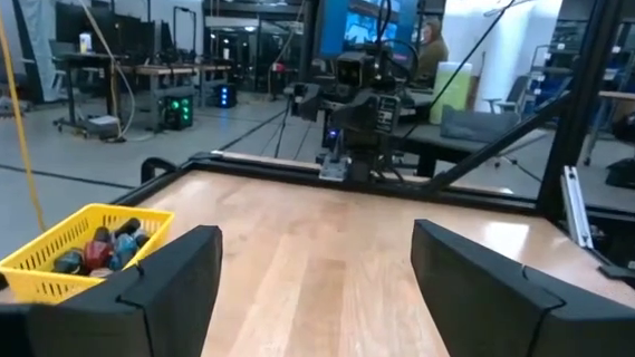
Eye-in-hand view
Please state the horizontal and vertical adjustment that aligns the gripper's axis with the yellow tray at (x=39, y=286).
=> left 22.5 cm, down 15.0 cm
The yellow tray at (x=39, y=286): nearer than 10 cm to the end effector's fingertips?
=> no
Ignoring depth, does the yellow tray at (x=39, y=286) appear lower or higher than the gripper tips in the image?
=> lower
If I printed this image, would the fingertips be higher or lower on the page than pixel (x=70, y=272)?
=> higher
